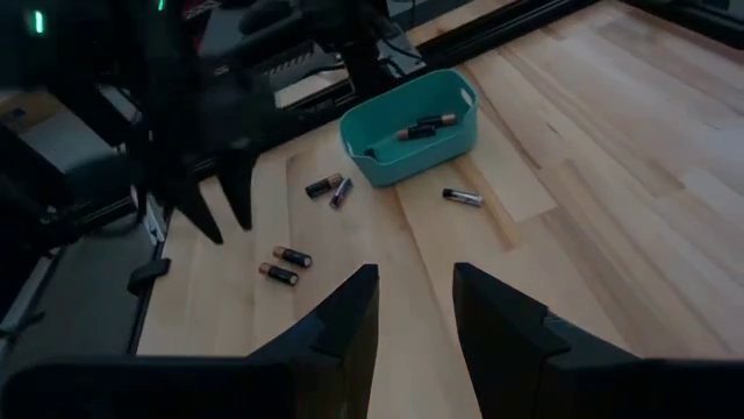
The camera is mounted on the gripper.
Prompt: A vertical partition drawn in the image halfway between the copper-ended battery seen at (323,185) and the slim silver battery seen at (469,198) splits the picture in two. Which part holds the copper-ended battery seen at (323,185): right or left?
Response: left

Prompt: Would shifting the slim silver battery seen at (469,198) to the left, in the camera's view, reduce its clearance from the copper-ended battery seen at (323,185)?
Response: yes

